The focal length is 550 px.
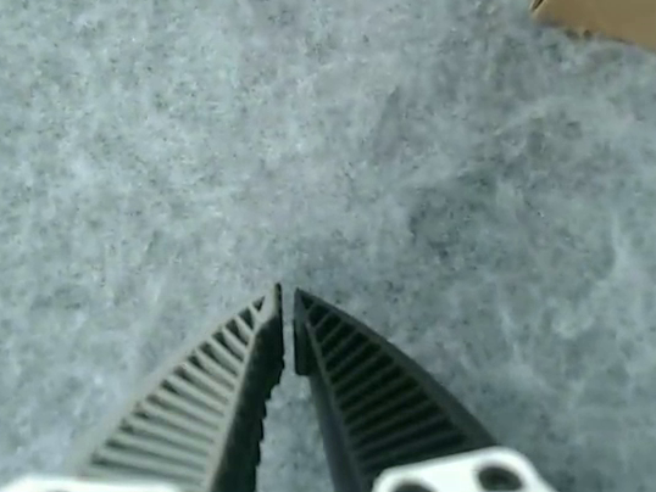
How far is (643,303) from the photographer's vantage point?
0.146 meters

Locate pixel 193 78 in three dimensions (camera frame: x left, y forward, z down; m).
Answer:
(0.039, 0.159, -0.048)

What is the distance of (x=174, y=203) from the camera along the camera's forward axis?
0.154 m

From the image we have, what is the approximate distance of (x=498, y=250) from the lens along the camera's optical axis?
0.149 m

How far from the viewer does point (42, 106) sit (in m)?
0.159

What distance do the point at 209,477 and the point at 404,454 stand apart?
2.8 cm

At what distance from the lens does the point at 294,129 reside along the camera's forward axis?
0.156 m

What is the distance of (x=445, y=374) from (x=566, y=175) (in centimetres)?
6.4

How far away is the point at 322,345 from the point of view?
0.108m

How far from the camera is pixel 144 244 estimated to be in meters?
0.152

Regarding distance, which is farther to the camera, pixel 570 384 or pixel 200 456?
pixel 570 384

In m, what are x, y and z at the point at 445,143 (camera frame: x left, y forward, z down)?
(-0.033, 0.154, -0.029)

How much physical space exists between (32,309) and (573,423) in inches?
5.75

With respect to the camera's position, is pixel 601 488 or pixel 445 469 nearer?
pixel 445 469

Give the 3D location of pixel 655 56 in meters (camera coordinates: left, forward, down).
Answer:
(-0.094, 0.155, -0.054)

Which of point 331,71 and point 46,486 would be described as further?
point 331,71

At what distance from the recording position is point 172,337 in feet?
0.486

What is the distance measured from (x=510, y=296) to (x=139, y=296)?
0.327 feet

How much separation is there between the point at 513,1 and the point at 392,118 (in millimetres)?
51

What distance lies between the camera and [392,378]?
9.8cm

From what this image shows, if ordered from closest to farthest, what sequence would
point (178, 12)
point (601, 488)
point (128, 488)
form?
point (128, 488), point (601, 488), point (178, 12)

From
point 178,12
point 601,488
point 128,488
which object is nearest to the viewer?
point 128,488

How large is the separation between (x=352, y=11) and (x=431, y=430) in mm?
124
